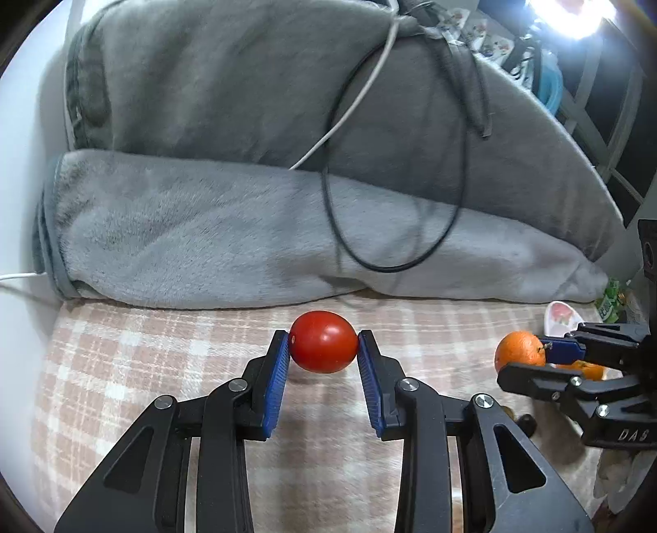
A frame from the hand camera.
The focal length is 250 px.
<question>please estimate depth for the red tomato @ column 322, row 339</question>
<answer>It's about 10.6 centimeters away.</answer>
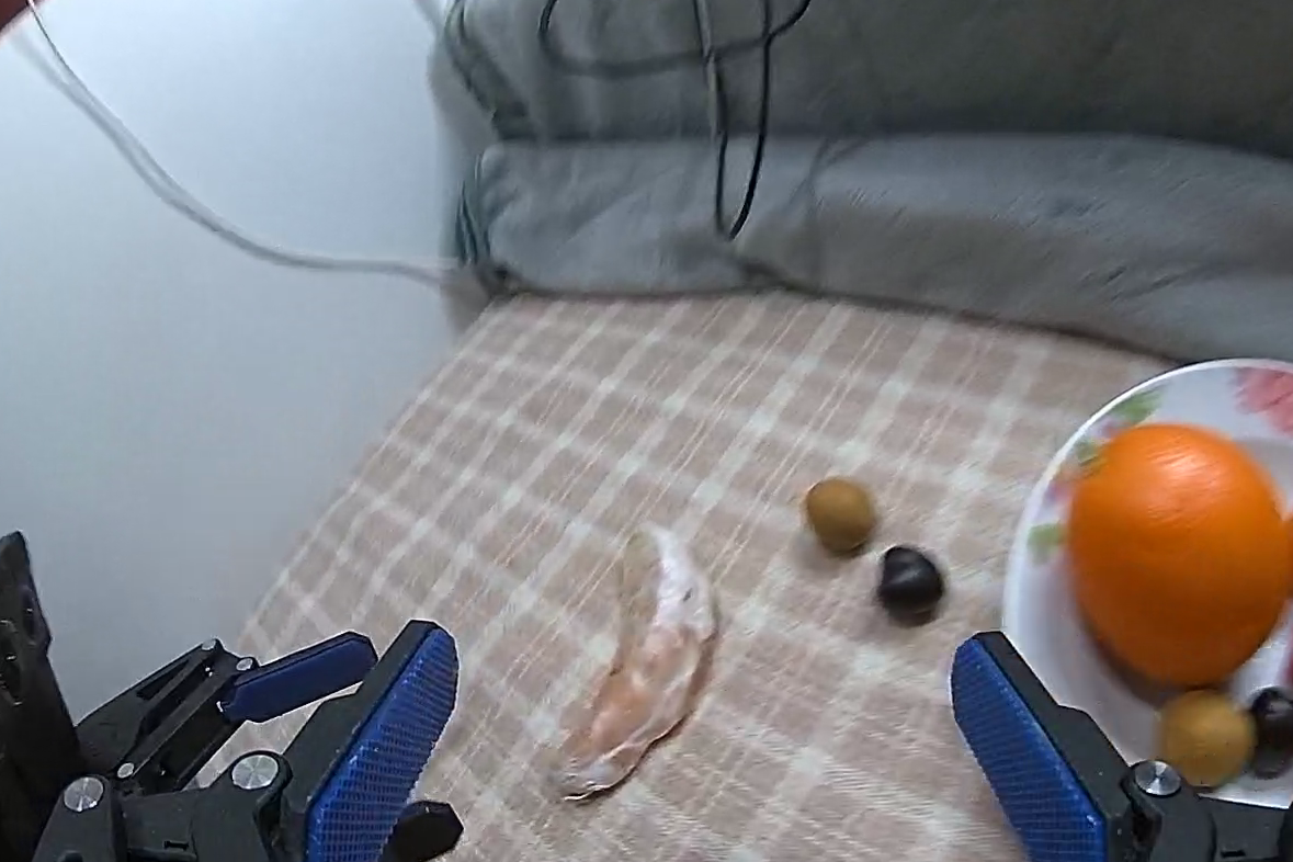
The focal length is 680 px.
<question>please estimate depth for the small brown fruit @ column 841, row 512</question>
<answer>It's about 23.3 centimeters away.</answer>
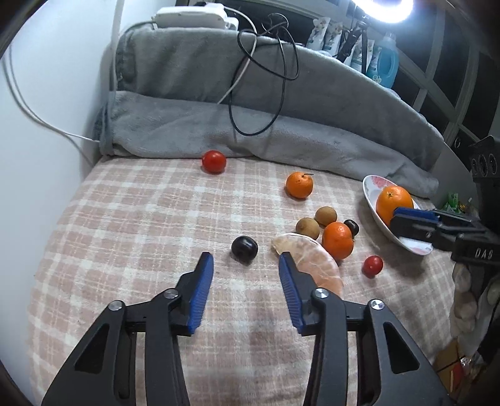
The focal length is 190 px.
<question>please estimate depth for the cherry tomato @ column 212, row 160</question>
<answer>It's about 24.6 centimeters away.</answer>
